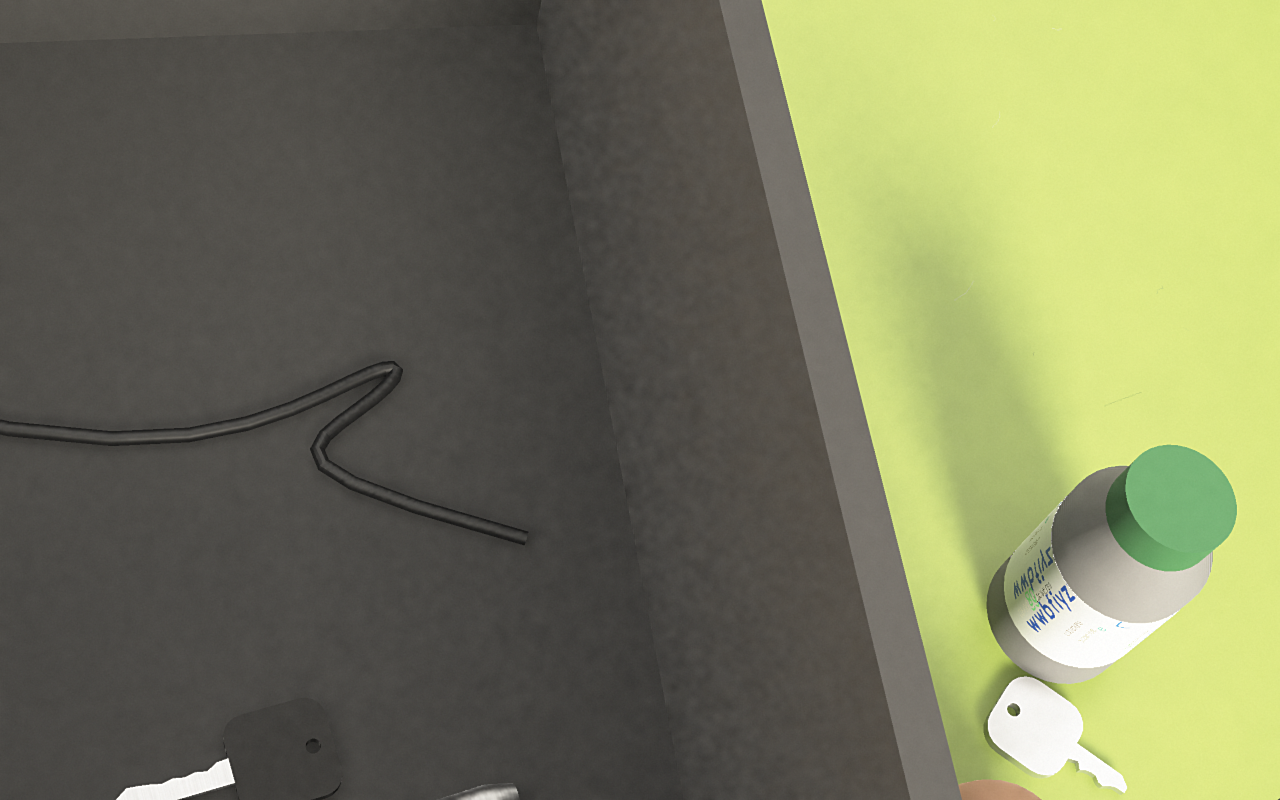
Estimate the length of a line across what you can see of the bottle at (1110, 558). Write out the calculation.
Physical size ≈ 4.1 cm
Opposite edges: (1060, 502), (1165, 620)
Size in pixels = √((1165 − 1060)² + (620 − 502)²) = 158 px
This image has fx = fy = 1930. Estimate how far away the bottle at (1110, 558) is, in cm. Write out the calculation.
Depth = focal length × physical size / size in pixels = 1930 × 4.1 / 158 = 50.1 cm
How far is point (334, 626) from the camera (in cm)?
52.2
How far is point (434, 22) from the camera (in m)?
0.614
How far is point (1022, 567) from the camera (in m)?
0.538
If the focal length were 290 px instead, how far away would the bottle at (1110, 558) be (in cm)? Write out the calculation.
Depth = focal length × physical size / size in pixels = 290 × 4.1 / 158 = 7.5 cm
